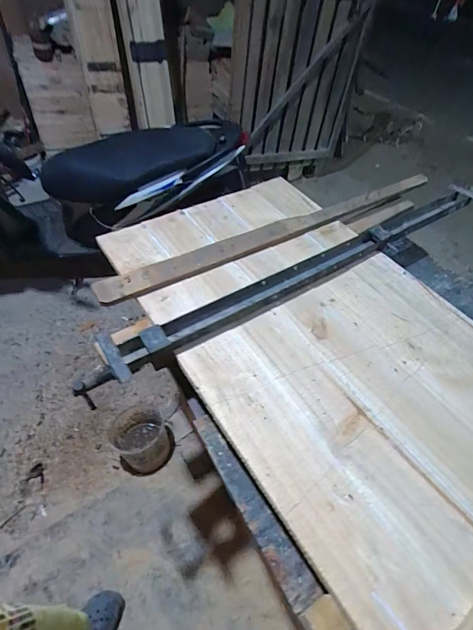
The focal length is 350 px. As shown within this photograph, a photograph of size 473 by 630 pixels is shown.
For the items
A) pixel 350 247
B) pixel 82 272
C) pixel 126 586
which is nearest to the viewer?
pixel 350 247

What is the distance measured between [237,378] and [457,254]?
86.04 inches

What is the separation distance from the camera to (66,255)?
1.889m

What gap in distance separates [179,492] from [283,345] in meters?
0.894

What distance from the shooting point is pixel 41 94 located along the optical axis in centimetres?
219.4

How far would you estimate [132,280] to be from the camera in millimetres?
801

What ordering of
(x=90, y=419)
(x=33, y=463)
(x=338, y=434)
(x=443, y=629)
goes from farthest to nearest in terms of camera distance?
(x=90, y=419), (x=33, y=463), (x=338, y=434), (x=443, y=629)

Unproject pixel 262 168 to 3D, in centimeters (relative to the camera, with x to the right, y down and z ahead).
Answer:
(18.7, -105.1, 250.4)

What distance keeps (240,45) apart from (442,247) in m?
1.736

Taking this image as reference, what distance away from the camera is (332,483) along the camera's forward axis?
0.559 m

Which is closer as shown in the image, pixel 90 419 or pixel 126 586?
pixel 126 586

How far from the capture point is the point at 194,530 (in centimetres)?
121.9

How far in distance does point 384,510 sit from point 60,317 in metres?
1.739

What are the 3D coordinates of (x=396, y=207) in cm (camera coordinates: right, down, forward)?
(50.2, -33.7, 109.7)

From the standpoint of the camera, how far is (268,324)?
0.753m

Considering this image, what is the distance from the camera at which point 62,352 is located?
1.686 metres

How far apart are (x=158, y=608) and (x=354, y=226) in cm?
133.7

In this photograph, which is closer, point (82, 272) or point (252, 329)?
point (252, 329)

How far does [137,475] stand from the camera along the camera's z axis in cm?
134.4

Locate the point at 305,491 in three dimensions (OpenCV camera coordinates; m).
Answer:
(0.108, 0.278, 0.549)

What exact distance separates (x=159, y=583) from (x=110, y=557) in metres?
0.185

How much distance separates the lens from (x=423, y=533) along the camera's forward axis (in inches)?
20.61
